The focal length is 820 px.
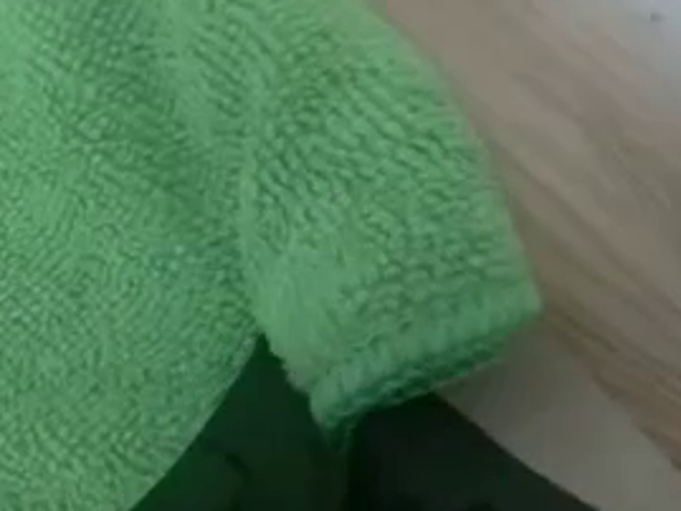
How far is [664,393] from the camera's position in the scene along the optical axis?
0.292ft

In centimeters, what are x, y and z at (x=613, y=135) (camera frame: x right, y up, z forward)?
(2.8, 1.2, 8.9)

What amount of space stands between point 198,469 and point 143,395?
0.044 m

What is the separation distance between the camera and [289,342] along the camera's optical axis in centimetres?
9.5

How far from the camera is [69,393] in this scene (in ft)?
0.373

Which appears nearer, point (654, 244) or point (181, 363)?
point (654, 244)

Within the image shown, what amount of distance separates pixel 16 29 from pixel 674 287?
0.299ft

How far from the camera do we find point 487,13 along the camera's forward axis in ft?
0.302

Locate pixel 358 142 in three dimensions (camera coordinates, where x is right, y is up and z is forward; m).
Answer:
(0.002, 0.013, 0.094)

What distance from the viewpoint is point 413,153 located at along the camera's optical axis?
92 millimetres

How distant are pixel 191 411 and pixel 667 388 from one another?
0.056 metres

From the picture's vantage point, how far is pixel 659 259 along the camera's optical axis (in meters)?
0.088

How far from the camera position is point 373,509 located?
7.6cm

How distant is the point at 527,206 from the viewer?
94mm

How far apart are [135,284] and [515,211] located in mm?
51

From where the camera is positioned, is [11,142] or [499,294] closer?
[499,294]

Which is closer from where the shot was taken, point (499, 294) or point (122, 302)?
point (499, 294)

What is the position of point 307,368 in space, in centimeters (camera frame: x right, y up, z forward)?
(-0.4, -1.2, 9.2)

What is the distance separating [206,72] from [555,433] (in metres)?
0.058

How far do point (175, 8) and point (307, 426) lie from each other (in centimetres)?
5.6

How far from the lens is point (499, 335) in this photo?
0.091 m
